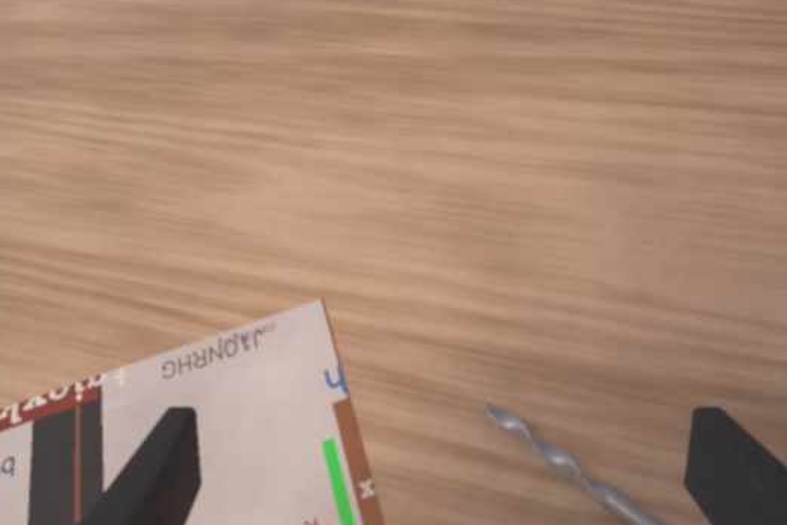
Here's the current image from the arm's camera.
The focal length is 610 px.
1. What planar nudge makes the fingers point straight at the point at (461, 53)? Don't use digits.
Right one inch, up two inches
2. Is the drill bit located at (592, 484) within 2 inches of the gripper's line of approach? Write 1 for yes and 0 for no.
0
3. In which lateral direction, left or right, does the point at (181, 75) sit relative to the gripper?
Left
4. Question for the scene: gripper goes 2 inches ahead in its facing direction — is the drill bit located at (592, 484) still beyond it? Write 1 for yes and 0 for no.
1
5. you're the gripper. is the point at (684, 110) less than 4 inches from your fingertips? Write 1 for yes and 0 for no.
0
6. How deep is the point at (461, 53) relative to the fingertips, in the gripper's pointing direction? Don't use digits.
Eight inches
